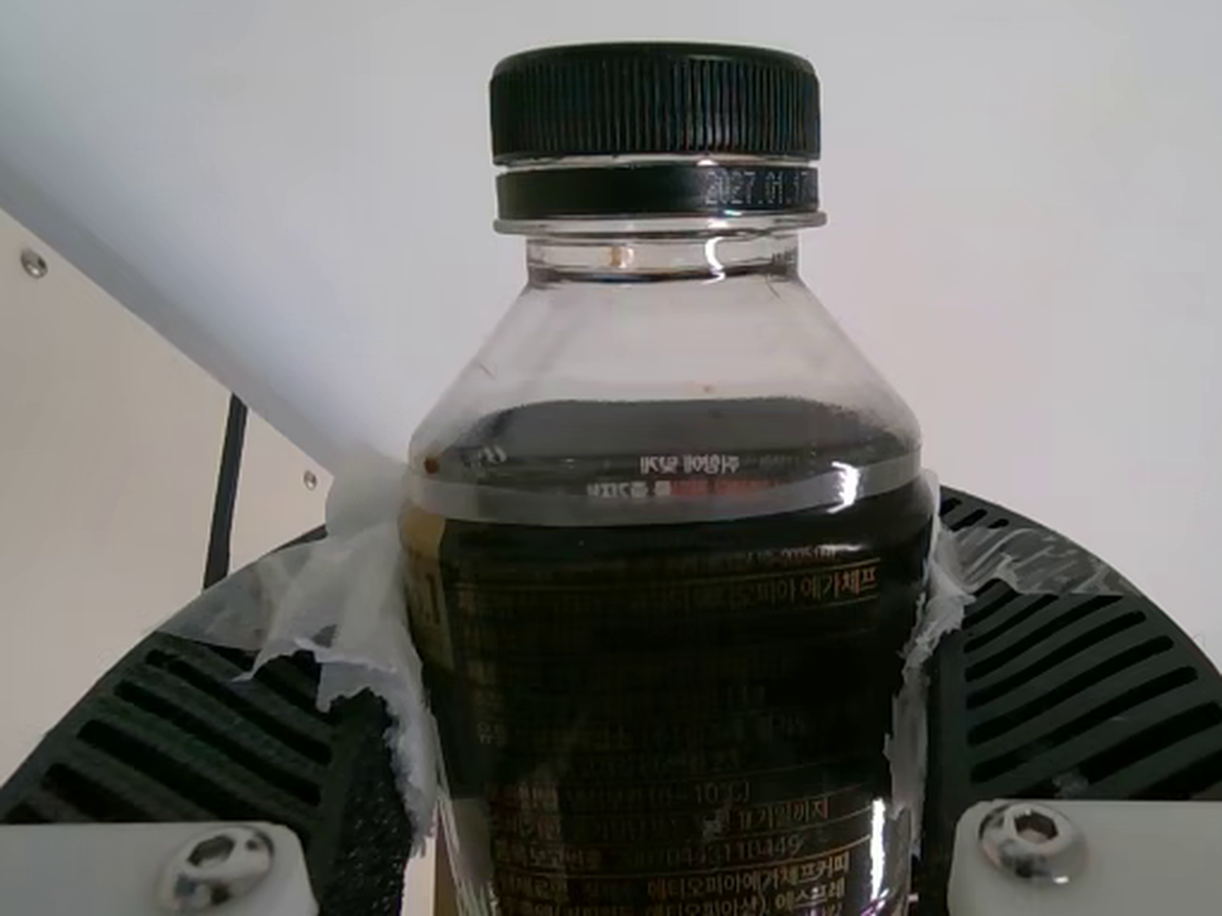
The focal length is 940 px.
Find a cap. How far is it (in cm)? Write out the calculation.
Pixel: (706, 130)
Edge pixels: (653, 45), (657, 214)
Apparent span = √((657 - 653)² + (214 - 45)²) = 169 px
Real span ≈ 1.6 cm
Depth = focal length · real span / apparent span = 940 · 1.6 / 169 = 8.9 cm
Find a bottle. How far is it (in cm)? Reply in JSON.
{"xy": [668, 513], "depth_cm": 8.8}
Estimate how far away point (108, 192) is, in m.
0.546
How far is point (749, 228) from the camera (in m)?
0.100
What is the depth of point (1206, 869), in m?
0.066
